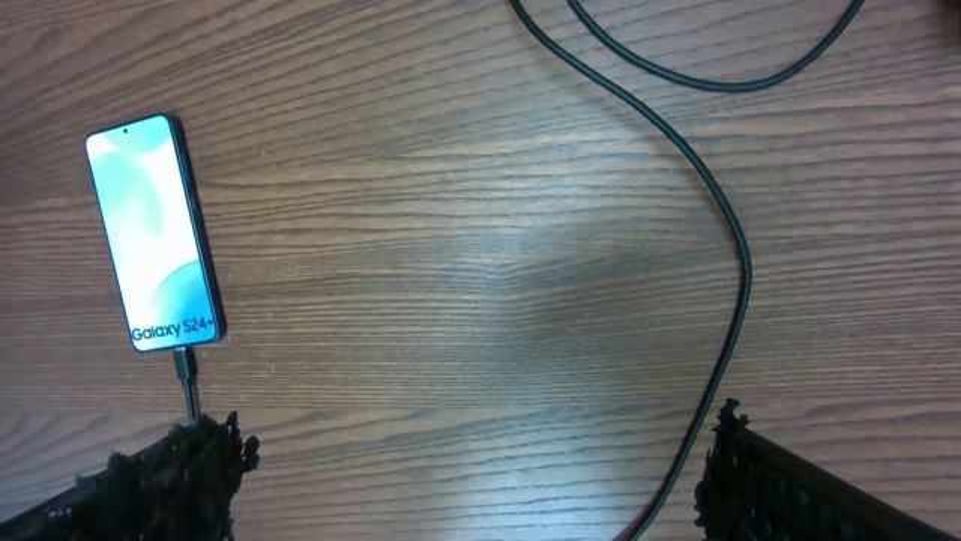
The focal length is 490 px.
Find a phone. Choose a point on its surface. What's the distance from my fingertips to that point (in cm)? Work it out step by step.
Where the fingertips would meet: pixel (475, 447), depth: about 9.5 cm
Phone: pixel (138, 158), depth: about 33.2 cm
Forward = object depth - fingertip depth = 33.2 - 9.5 = 23.7 cm
Right of the fingertips: about -23.2 cm
Down from the fingertips: about -11.0 cm
Total distance = sqrt(forward^2 + right^2 + down^2) = sqrt(23.7^2 + (-23.2)^2 + (-11.0)^2) = 34.9 cm
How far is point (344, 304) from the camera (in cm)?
32.2
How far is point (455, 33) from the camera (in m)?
0.290
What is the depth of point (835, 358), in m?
0.269
